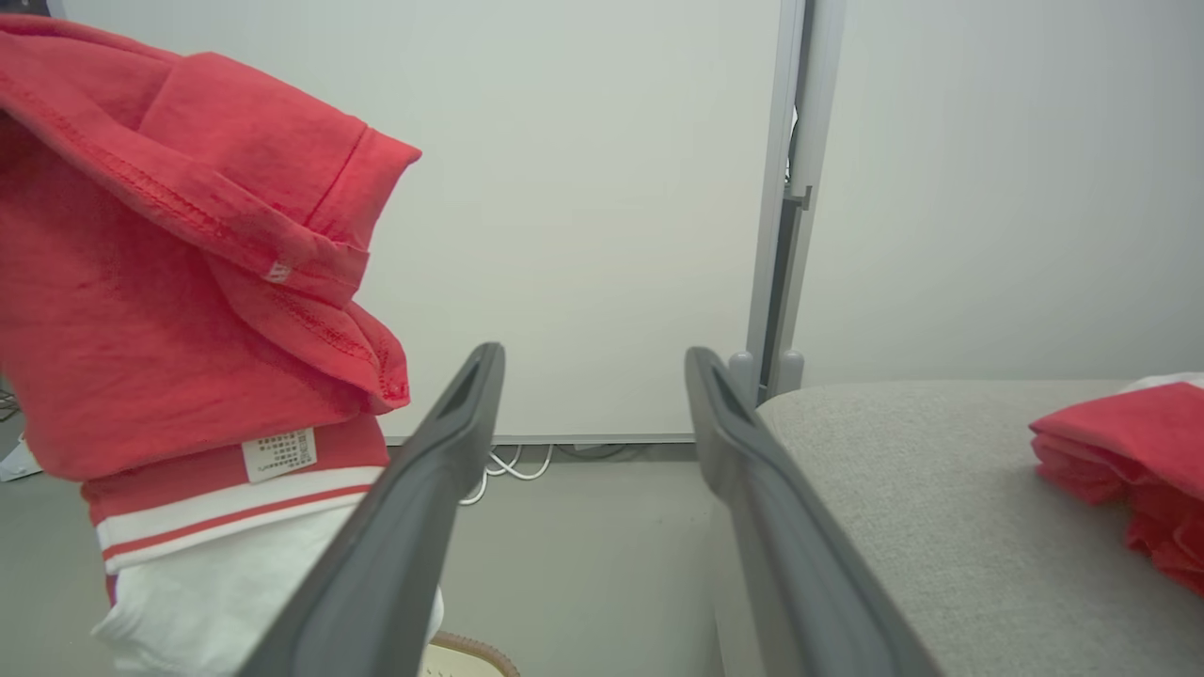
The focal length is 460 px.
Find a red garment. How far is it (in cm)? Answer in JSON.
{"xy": [194, 184], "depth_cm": 13.3}
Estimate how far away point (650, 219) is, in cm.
67.1
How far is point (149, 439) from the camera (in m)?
0.147
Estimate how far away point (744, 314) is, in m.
0.728
